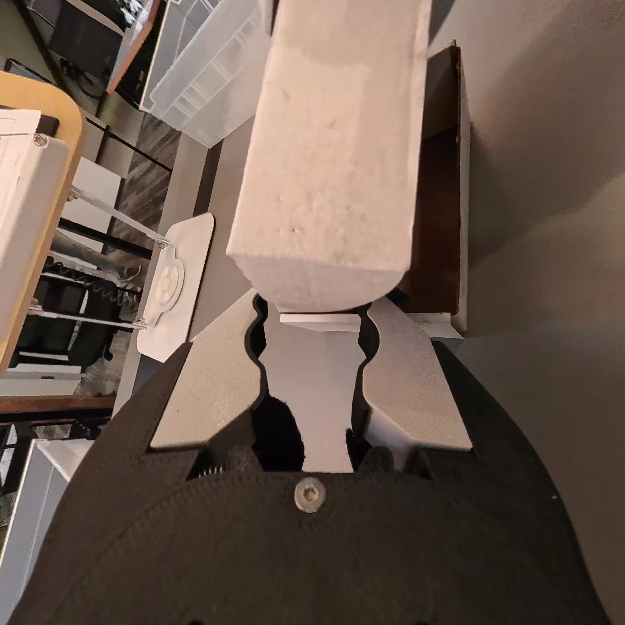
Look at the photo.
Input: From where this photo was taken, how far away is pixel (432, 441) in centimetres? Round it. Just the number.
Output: 6
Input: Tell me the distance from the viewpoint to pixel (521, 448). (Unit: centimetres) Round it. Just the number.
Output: 6
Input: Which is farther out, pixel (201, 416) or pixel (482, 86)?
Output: pixel (482, 86)
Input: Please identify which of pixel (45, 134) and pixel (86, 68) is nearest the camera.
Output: pixel (45, 134)
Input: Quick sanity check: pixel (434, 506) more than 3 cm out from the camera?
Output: Yes
